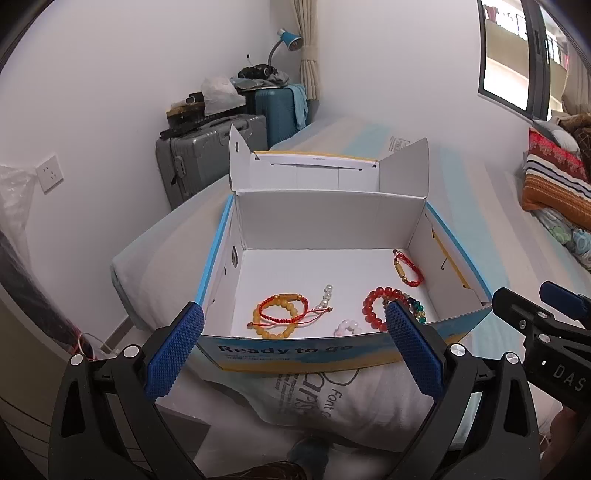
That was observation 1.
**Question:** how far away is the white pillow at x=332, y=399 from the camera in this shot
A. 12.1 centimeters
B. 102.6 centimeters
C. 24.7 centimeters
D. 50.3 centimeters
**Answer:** C

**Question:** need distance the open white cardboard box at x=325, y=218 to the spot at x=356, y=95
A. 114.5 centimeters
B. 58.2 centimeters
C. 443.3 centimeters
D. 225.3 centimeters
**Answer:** A

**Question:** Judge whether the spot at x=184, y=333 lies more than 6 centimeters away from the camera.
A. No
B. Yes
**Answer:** B

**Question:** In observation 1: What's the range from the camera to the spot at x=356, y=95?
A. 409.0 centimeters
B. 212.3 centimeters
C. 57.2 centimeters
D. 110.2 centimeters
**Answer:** D

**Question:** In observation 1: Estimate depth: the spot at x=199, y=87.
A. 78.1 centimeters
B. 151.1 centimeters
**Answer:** A

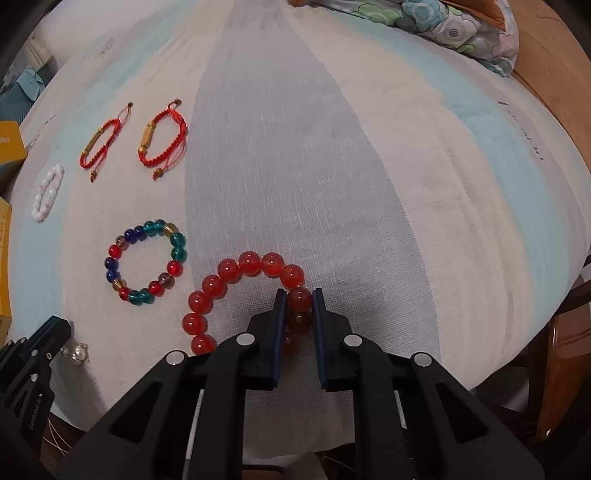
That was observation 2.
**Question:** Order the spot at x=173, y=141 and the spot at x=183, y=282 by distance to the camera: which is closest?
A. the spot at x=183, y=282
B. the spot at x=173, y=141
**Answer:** A

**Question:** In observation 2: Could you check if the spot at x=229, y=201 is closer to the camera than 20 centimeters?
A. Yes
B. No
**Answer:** A

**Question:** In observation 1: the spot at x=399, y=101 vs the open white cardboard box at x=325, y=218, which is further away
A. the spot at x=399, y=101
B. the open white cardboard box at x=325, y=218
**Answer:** A

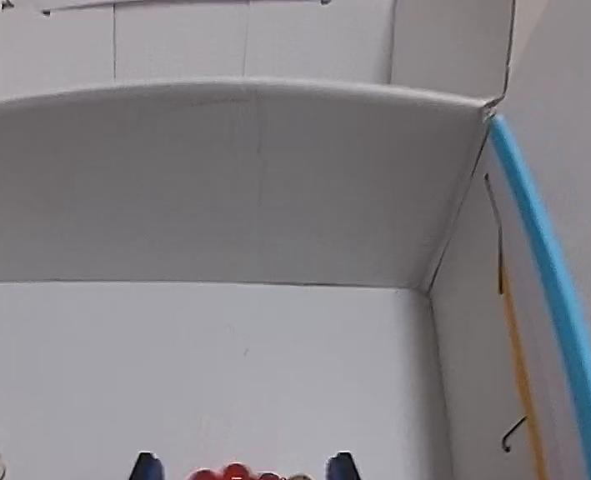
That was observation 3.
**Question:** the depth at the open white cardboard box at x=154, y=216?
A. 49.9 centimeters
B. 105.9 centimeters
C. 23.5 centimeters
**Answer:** C

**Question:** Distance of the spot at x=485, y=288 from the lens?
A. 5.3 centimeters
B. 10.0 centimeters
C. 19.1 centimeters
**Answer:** C

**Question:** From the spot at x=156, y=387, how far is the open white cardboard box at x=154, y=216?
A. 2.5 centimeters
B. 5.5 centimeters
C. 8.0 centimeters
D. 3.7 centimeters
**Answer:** C

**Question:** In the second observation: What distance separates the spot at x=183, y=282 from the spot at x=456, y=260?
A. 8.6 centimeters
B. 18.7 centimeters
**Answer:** B

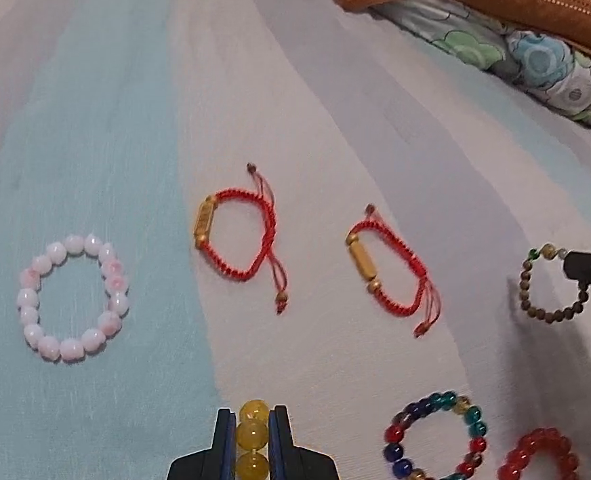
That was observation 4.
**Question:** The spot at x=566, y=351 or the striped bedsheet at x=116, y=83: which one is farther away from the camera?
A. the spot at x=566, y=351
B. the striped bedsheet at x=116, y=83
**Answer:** B

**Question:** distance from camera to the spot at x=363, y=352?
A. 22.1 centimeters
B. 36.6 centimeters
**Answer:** A

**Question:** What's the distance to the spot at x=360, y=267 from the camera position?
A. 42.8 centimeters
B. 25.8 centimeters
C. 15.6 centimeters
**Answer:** B

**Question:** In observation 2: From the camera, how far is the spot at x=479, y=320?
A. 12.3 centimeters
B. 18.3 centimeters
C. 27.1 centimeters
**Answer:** A

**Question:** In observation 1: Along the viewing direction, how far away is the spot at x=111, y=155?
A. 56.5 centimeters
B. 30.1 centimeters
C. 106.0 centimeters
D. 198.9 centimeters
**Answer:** A

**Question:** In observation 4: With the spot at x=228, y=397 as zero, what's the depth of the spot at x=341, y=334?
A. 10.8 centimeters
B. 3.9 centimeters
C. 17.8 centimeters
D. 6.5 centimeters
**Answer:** B

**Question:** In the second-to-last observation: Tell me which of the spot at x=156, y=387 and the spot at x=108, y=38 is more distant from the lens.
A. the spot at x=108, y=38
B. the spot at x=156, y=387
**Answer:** A

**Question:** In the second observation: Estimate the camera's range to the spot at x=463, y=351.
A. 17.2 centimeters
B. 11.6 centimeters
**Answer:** B

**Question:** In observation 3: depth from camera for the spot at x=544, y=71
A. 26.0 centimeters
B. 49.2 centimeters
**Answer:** B

